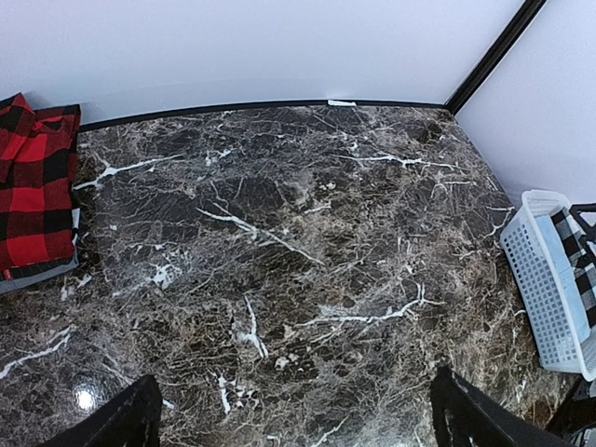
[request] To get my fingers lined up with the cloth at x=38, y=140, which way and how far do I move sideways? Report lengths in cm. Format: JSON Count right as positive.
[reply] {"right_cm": -29.3}
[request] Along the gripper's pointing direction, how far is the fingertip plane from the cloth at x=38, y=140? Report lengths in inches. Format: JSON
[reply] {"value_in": 9.1}
